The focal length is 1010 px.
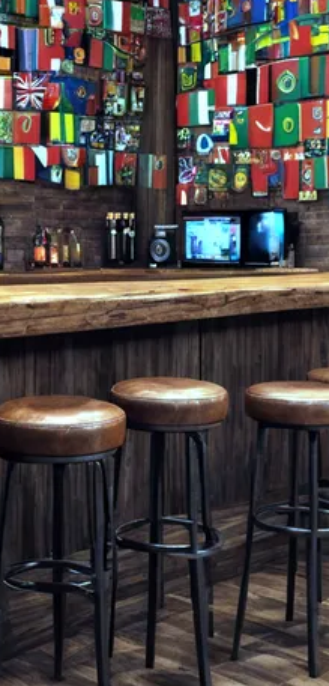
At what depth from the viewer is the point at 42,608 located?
302 cm

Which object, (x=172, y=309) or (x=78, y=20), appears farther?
(x=78, y=20)

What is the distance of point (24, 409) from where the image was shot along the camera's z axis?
243 cm

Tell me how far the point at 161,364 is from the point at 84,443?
110 cm

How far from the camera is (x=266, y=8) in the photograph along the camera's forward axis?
20.3ft

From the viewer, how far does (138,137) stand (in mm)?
7019

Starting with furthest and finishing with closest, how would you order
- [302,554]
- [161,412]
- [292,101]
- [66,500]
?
[292,101], [302,554], [66,500], [161,412]

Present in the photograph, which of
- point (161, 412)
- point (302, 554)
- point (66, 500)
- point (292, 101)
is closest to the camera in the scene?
point (161, 412)

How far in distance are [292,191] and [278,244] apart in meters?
0.41

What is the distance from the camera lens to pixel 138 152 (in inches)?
276

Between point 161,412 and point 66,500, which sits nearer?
point 161,412

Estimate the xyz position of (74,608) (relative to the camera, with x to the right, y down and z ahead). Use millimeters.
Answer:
(-268, 782, 3069)

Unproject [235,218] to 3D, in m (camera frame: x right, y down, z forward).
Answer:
(0.43, -0.76, 6.17)

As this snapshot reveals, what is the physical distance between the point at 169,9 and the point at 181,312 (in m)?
4.59

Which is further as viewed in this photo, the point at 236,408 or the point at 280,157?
the point at 280,157

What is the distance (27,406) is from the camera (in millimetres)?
2465

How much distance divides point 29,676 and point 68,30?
4.76 m

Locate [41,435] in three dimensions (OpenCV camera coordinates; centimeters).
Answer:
(-28, 21, 231)

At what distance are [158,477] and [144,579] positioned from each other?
615mm

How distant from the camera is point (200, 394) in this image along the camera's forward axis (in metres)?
2.68

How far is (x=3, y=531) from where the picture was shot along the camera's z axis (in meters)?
2.50

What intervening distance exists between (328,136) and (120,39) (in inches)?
70.3

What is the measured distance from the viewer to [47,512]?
3120 mm
